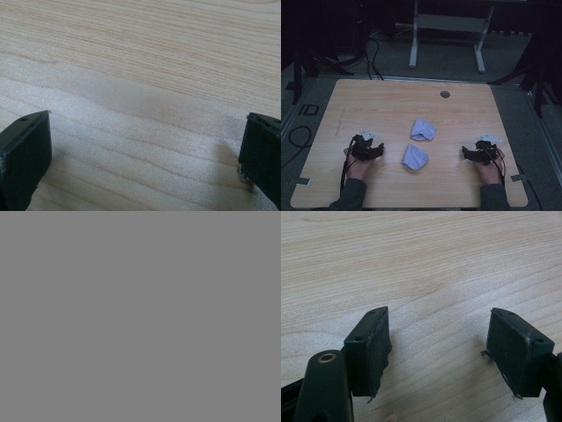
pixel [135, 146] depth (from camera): 10.3cm.
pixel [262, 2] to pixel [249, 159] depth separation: 7.5cm.
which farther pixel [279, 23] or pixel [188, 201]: Pixel [279, 23].
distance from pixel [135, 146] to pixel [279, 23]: 12.1cm.
